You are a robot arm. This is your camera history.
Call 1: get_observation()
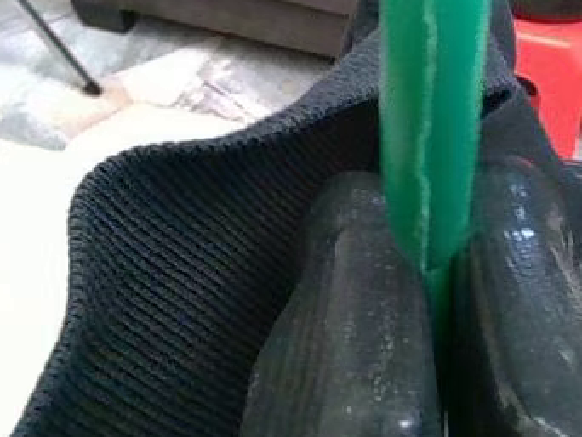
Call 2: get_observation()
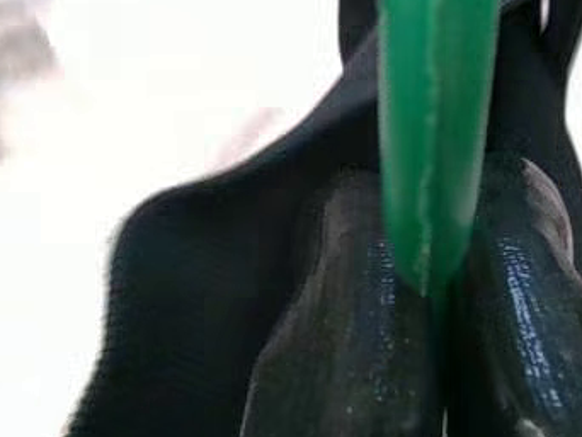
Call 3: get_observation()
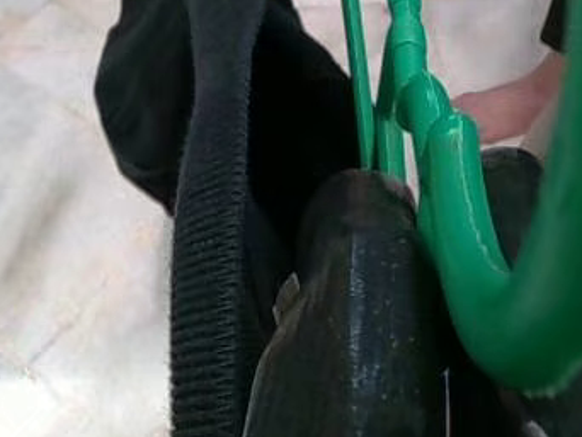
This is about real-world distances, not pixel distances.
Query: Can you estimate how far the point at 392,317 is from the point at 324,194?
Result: Roughly 1.0 in
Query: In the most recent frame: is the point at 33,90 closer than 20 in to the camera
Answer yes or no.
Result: No
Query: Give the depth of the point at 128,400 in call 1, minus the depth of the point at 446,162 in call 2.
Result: 0.9 in
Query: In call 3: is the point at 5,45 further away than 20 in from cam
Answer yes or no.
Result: Yes
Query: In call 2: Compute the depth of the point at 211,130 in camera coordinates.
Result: Roughly 37.0 in
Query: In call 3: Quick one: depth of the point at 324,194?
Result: Roughly 3.3 in
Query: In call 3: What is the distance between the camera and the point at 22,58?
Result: Roughly 42.6 in
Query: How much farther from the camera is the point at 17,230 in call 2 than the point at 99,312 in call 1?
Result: 33.8 in
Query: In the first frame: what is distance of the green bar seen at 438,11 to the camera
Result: Roughly 2.3 in
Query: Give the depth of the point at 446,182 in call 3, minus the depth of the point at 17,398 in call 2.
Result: -31.3 in
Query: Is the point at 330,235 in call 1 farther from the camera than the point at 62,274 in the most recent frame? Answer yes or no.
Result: No
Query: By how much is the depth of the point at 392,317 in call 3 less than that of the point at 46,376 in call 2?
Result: 31.7 in
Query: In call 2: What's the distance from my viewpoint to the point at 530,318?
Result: Roughly 2.3 in
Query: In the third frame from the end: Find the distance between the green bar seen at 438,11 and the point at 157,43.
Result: Roughly 57.5 in
